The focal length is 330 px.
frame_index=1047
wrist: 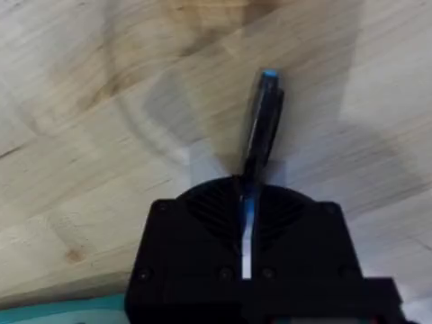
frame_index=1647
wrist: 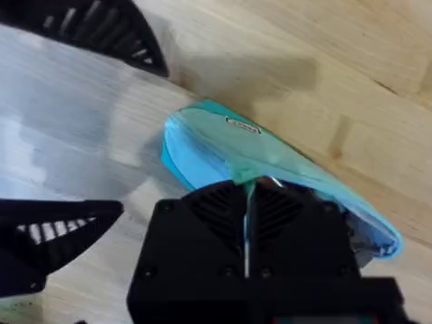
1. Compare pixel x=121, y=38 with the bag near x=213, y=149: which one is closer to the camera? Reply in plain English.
Pixel x=121, y=38 is closer to the camera.
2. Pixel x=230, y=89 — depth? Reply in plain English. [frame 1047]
Depth: 188 millimetres.
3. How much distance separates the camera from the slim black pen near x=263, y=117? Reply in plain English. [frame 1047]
Close to 188 millimetres.
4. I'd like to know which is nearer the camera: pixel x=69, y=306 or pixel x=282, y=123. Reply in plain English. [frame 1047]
Pixel x=282, y=123 is the nearer one.
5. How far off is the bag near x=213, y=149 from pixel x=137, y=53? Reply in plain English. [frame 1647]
My estimate is 78 millimetres.
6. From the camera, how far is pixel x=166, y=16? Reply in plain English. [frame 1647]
I'd estimate 301 millimetres.
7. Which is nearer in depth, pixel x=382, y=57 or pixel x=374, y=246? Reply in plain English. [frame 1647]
I'd say pixel x=374, y=246.
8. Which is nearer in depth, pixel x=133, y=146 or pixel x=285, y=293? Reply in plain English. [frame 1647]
Pixel x=285, y=293 is closest.
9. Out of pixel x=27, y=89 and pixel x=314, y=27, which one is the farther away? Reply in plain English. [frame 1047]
I think pixel x=27, y=89.
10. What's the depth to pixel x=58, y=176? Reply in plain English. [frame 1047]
Its depth is about 226 millimetres.
